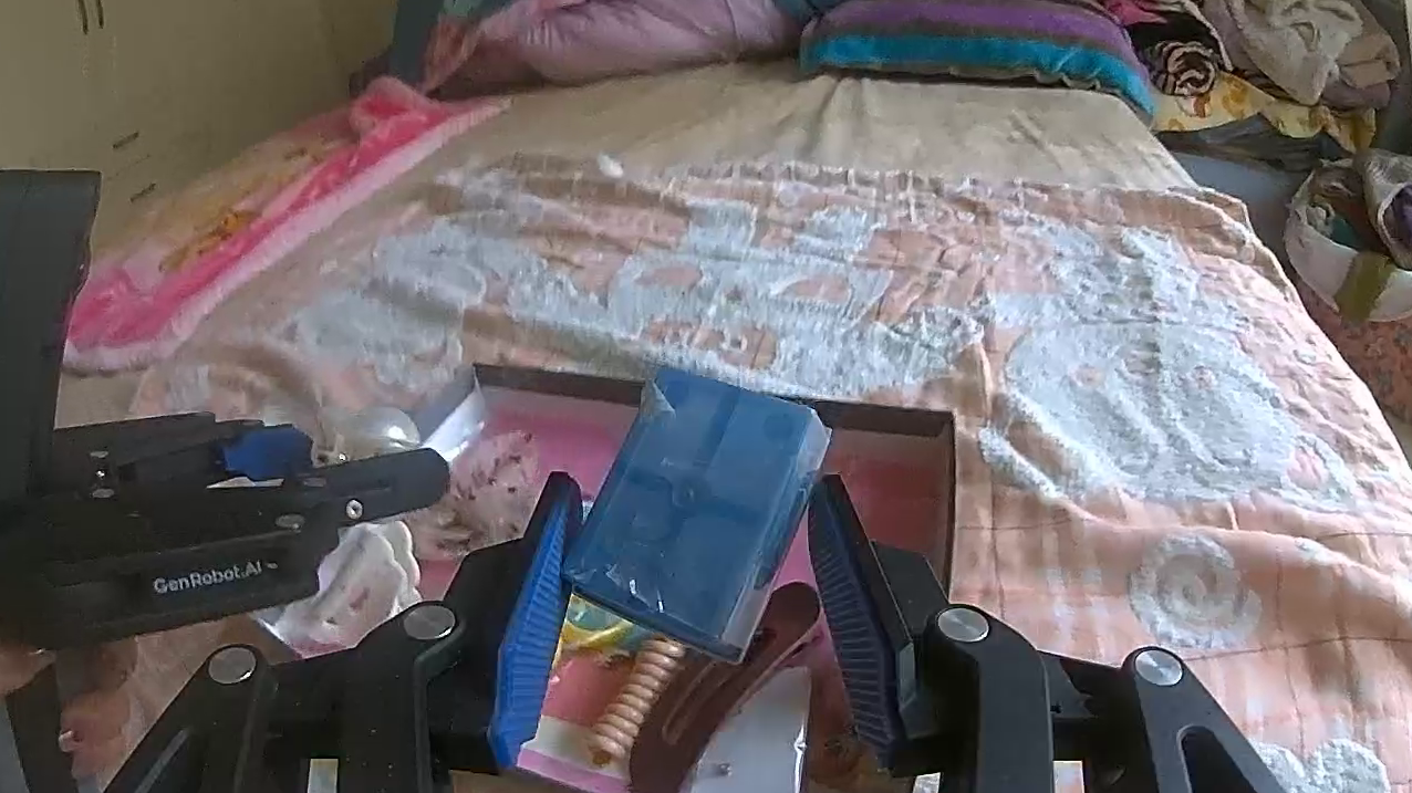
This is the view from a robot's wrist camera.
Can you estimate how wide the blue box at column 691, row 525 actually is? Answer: 34mm
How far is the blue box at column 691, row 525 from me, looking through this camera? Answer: 111mm
